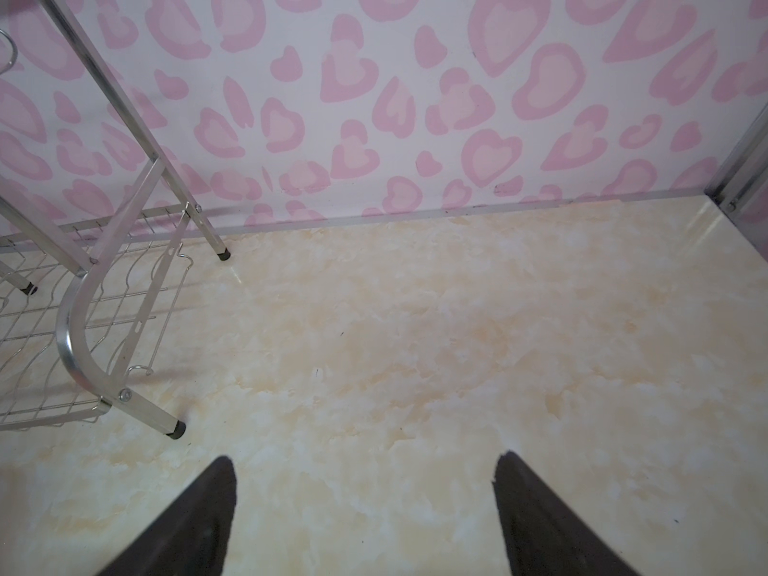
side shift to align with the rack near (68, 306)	0.207 metres left
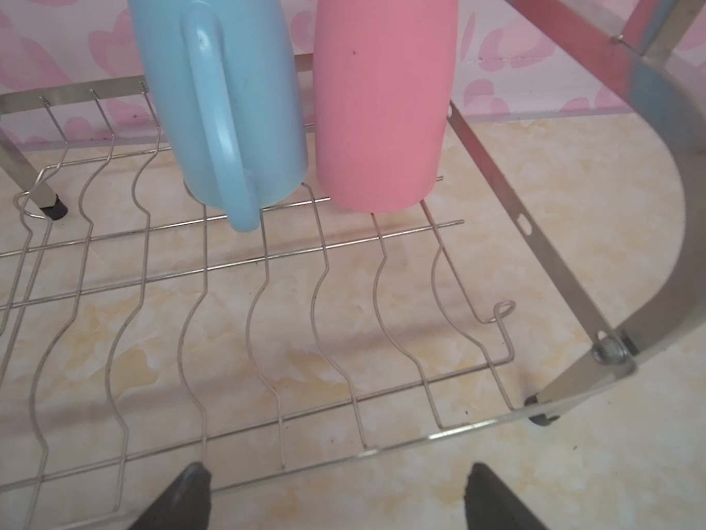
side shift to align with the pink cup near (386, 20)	0.024 metres right
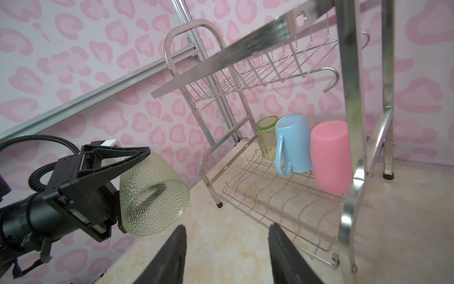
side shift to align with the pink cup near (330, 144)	0.168 metres right
